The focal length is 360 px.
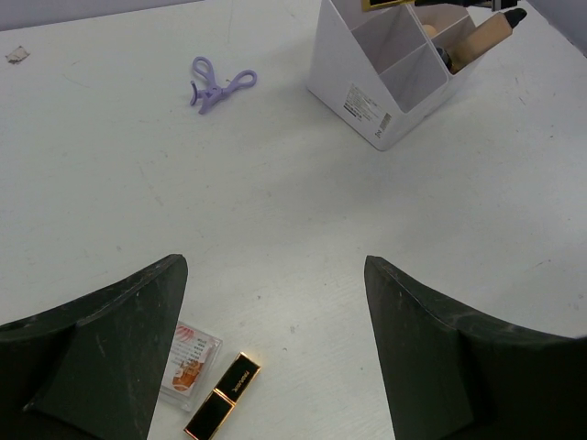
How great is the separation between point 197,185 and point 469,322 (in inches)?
14.14

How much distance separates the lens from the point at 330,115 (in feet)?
1.551

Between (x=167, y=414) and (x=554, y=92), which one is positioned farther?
(x=554, y=92)

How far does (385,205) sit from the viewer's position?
1.387 feet

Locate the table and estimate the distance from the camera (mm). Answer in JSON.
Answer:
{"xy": [293, 211], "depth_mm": 405}

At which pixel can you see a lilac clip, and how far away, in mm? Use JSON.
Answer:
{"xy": [220, 85], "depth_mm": 473}

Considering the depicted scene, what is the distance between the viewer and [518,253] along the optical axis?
416 mm

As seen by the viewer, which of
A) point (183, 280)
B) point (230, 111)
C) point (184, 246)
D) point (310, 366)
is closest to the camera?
point (183, 280)

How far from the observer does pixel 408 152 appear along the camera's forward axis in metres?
0.462

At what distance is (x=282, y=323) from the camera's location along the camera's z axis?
35.0 centimetres

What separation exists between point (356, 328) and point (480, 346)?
30.9 centimetres

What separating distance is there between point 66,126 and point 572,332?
1.999 ft

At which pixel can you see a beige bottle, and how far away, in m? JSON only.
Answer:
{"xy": [481, 35], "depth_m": 0.429}

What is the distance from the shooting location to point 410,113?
397 mm

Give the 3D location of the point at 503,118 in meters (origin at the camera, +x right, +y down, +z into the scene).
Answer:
(0.310, -0.150, 0.511)

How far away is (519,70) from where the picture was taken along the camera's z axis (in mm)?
564

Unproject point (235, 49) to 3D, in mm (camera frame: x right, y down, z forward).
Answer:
(-72, -246, 505)

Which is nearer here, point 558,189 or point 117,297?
point 117,297

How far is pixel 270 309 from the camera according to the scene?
35.4 centimetres
